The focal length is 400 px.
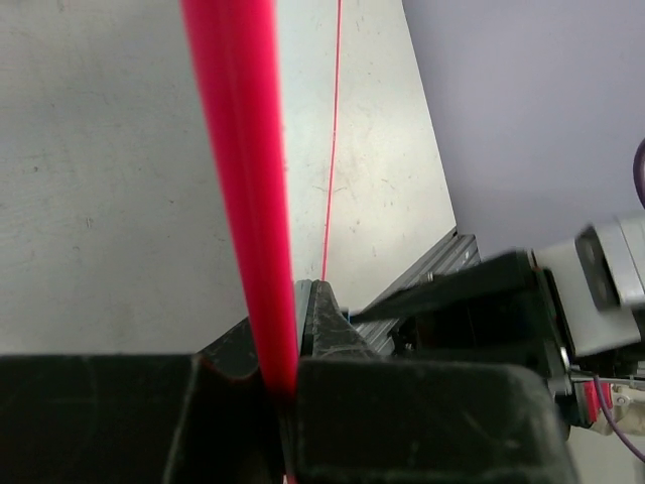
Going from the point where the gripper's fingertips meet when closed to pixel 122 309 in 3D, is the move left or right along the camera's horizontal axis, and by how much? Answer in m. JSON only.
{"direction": "left", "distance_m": 0.134}

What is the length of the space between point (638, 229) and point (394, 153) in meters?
0.462

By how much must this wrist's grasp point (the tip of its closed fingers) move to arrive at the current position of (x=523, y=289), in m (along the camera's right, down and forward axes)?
(0.125, 0.008, 0.075)

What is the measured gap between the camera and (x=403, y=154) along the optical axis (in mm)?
642

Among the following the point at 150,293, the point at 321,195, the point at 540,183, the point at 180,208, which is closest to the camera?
the point at 150,293

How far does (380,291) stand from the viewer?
0.550 meters

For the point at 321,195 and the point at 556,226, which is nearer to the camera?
the point at 321,195

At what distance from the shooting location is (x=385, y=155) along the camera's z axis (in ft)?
1.958

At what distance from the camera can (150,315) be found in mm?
300

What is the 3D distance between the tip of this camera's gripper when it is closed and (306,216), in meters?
0.302

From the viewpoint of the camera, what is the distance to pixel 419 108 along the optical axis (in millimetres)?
707

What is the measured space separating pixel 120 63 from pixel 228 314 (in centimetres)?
22.0

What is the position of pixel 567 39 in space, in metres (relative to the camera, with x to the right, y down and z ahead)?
(0.413, -0.336, 0.639)

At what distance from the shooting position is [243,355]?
0.259 feet

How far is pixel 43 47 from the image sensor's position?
261mm

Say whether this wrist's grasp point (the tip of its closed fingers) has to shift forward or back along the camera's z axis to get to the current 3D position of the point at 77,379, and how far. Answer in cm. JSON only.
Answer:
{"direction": "back", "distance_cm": 11.6}

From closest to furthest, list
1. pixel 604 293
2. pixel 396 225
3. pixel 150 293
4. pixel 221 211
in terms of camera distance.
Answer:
1. pixel 604 293
2. pixel 150 293
3. pixel 221 211
4. pixel 396 225

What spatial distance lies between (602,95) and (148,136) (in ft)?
2.304

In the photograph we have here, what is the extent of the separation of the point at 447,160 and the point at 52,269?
744mm

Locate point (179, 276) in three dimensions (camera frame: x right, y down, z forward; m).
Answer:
(-0.110, 0.025, 0.321)

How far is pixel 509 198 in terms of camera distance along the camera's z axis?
77.8 centimetres

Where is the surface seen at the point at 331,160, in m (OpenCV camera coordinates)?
(0.020, -0.105, 0.491)

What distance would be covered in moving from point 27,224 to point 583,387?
1.690 metres

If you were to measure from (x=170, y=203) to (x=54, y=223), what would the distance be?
0.086 meters

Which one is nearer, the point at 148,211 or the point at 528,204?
the point at 148,211

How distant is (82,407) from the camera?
1.25 inches

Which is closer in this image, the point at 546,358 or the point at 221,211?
the point at 546,358
